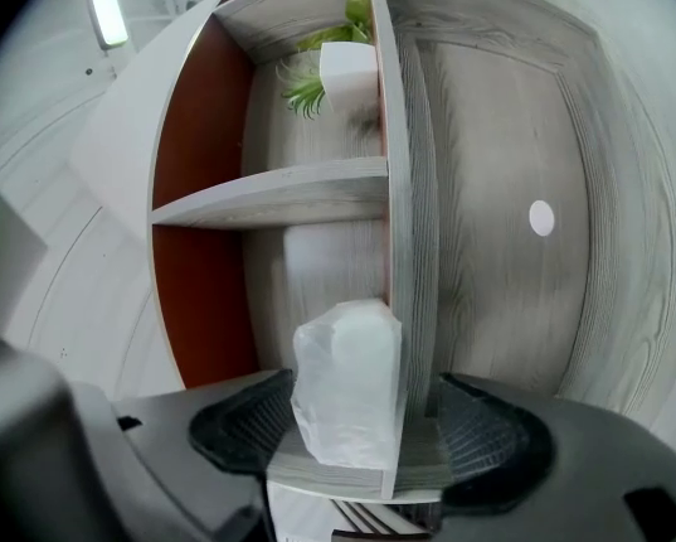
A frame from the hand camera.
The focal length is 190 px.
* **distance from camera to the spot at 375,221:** 22 centimetres
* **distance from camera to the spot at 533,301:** 19 centimetres
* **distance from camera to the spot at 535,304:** 19 centimetres
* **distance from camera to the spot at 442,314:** 22 centimetres
